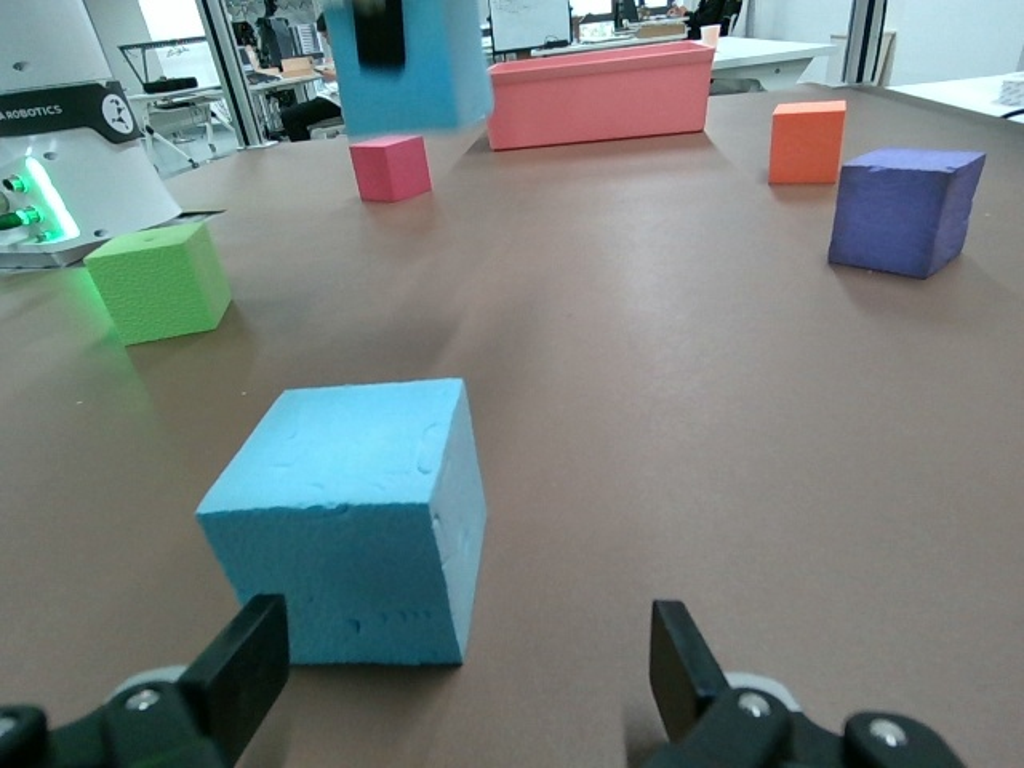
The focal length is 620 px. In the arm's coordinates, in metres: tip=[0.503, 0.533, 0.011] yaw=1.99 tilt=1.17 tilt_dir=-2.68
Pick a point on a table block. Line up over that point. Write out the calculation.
Table block: at (356, 522)
Going straight down, the gripper lands at: (486, 664)
Offset right in the image ≈ -0.024 m
Offset up in the image ≈ 0.002 m
Image right, in the arm's axes = (cos(yaw), sin(yaw)) = (cos(1.99), sin(1.99)) = (-0.407, 0.913)
Image up, in the arm's axes = (-sin(yaw), cos(yaw)) = (-0.913, -0.407)
Move = offset right × image right + offset up × image up = -0.024 × (-0.407, 0.913) + 0.002 × (-0.913, -0.407) = (0.008, -0.023) m
Goal = tip + move = (0.503, 0.533) + (0.008, -0.023) = (0.511, 0.510) m
Distance to move = √(0.008² + (-0.023)²) = 0.024 m
Lined up before moving (within 0.02 m)? 0.024 ≥ 0.02, so no
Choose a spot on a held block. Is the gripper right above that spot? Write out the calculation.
Held block: at (410, 66)
Going straight down, the gripper lands at: (486, 664)
Offset right in the image ≈ -0.026 m
Offset up in the image ≈ 0.249 m
Image right, in the arm's axes = (cos(yaw), sin(yaw)) = (cos(1.99), sin(1.99)) = (-0.407, 0.913)
Image up, in the arm's axes = (-sin(yaw), cos(yaw)) = (-0.913, -0.407)
Move = offset right × image right + offset up × image up = -0.026 × (-0.407, 0.913) + 0.249 × (-0.913, -0.407) = (-0.217, -0.125) m
Goal = tip + move = (0.503, 0.533) + (-0.217, -0.125) = (0.286, 0.408) m
Distance to move = √((-0.217)² + (-0.125)²) = 0.250 m
Lined up (within 0.02 m)? 0.250 ≥ 0.02, so no
